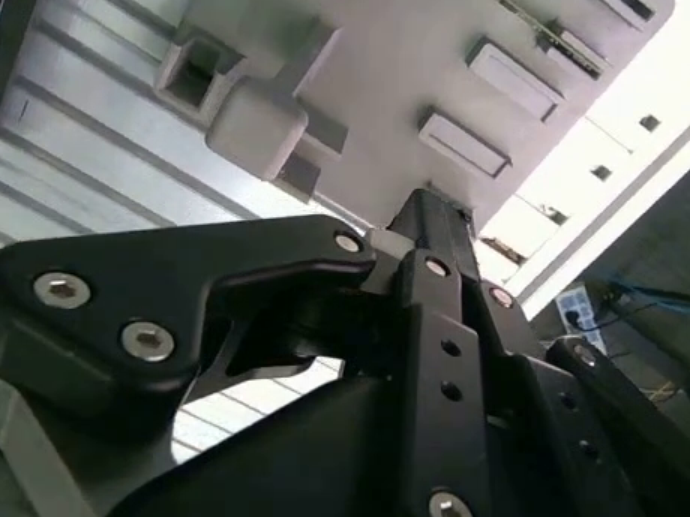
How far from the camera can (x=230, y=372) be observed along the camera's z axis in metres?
0.105

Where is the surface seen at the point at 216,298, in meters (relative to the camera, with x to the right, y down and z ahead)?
(-0.019, 0.006, 0.090)

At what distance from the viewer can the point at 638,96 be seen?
0.333 metres

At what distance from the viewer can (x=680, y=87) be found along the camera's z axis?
1.073 ft

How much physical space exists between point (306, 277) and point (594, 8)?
0.277m

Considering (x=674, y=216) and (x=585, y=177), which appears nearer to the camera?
(x=585, y=177)

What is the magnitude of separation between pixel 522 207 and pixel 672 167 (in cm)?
9.4

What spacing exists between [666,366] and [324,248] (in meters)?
1.547

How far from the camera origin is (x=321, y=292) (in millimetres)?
108

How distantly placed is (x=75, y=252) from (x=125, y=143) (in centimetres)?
32.8

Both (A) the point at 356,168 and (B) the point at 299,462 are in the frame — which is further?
(A) the point at 356,168

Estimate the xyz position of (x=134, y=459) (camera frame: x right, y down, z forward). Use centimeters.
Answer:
(-2.5, 2.4, 7.3)

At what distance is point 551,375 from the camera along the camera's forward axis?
97mm

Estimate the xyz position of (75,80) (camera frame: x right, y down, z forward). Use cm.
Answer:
(-16.0, -10.6, 36.5)

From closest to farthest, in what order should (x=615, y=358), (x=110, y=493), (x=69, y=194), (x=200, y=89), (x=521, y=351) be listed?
(x=110, y=493) < (x=521, y=351) < (x=200, y=89) < (x=69, y=194) < (x=615, y=358)

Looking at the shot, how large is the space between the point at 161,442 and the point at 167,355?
0.039ft

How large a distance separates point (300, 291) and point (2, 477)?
5.1 centimetres

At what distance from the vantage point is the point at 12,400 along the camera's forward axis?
7.5 centimetres

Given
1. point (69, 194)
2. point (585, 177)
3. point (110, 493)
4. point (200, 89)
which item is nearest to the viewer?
point (110, 493)

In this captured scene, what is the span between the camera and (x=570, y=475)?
2.97 inches

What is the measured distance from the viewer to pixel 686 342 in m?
1.370

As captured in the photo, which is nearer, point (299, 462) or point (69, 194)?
point (299, 462)

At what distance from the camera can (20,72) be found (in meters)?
0.366
